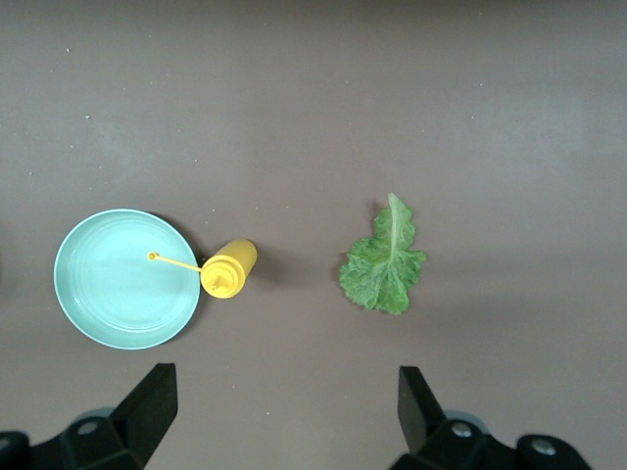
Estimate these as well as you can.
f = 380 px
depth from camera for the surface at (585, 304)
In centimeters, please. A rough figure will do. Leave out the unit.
57

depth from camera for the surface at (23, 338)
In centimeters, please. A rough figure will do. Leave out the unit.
55

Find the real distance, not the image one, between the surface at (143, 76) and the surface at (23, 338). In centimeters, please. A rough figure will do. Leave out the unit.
42

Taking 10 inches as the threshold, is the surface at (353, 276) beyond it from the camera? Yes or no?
Yes.

